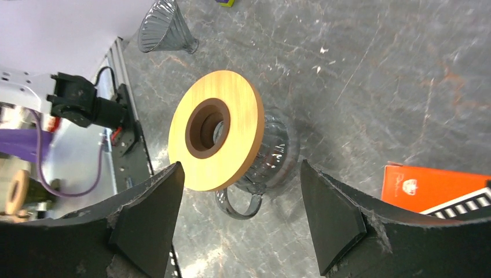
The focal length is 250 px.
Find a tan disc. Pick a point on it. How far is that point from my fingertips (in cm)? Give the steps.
Where the fingertips would meet: at (241, 168), depth ≈ 15.0 cm
Tan disc: at (222, 98), depth ≈ 23.9 cm
Forward = object depth - fingertip depth = 23.9 - 15.0 = 8.9 cm
Right of the fingertips ≈ -1.9 cm
Down from the fingertips ≈ -5.6 cm
Distance = sqrt(forward^2 + right^2 + down^2) = sqrt(8.9^2 + (-1.9)^2 + (-5.6)^2) = 10.7 cm
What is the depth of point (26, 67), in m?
0.705
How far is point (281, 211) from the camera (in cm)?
29.2
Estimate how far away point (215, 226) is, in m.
0.348
